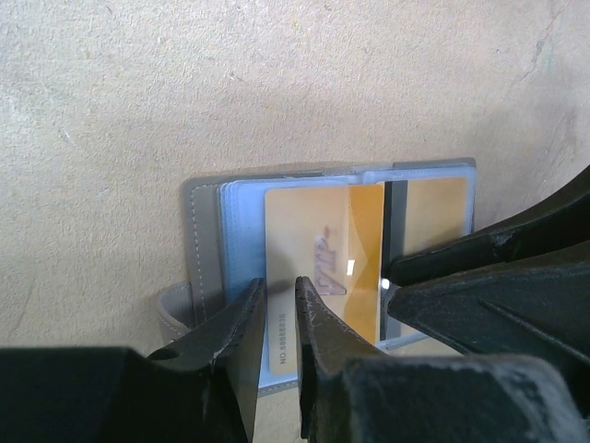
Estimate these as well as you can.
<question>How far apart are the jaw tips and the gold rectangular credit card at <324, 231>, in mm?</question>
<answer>~30 mm</answer>
